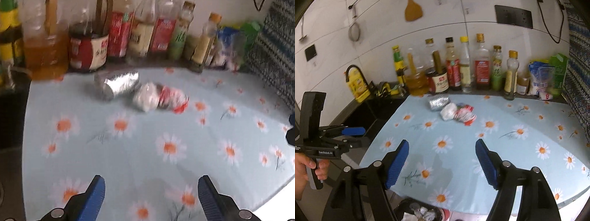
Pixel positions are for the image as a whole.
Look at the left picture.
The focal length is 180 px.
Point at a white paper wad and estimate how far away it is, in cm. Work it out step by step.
Location: (147, 96)
Opposite edges: (138, 89), (158, 105)
Size in the image = sqrt((158 - 138)^2 + (105 - 89)^2) = 26 px
True size: about 5.1 cm
Depth = focal length * true size / size in the image = 180 * 5.1 / 26 = 35.3 cm
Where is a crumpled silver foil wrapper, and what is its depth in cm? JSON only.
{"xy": [116, 83], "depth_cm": 33.4}
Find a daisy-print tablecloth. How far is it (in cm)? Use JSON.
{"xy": [140, 148], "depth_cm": 30.3}
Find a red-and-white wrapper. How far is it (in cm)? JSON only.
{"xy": [173, 99], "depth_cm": 35.7}
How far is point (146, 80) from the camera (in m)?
0.442
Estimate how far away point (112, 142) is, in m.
0.298
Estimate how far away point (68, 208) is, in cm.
7.9
